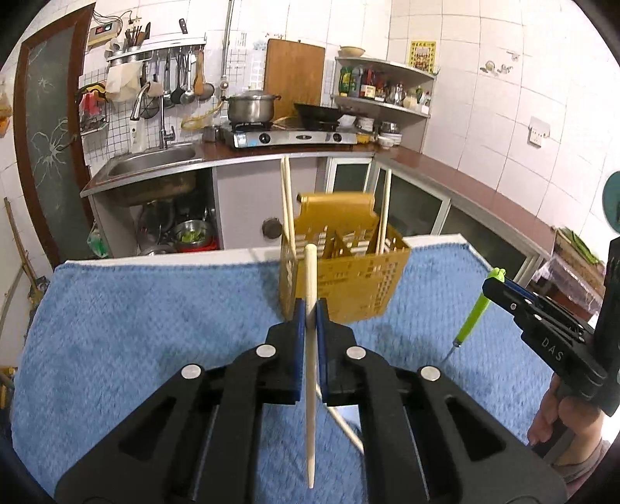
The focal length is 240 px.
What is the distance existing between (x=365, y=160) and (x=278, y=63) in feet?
2.87

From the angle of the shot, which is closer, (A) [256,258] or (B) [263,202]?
(A) [256,258]

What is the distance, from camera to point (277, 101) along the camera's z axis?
1.35 metres

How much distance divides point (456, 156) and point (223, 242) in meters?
1.60

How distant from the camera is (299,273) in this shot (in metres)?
0.25

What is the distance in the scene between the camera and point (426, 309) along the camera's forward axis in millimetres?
379

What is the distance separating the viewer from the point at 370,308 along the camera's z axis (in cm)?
33.7

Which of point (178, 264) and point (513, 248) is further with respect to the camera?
point (513, 248)

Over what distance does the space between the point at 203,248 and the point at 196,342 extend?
0.98 m

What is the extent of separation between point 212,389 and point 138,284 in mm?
380

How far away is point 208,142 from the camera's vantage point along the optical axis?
1193mm

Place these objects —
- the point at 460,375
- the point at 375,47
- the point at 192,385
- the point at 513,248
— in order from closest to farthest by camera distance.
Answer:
the point at 192,385
the point at 460,375
the point at 513,248
the point at 375,47

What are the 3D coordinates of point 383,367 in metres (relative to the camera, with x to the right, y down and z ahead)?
(0.025, 0.039, 0.072)

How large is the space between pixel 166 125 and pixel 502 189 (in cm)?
209.0

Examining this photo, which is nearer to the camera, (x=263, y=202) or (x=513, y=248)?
(x=513, y=248)

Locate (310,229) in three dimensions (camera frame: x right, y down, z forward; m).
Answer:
(0.001, -0.029, 0.310)

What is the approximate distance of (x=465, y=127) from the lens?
3.960ft

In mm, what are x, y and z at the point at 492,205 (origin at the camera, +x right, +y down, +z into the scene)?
(873, -215, 885)

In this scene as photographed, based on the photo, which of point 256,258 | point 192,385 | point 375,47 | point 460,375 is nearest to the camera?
point 192,385

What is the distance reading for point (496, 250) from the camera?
841 mm

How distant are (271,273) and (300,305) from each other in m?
0.29

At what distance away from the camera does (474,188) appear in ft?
3.50

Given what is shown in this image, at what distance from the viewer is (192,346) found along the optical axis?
27.5cm
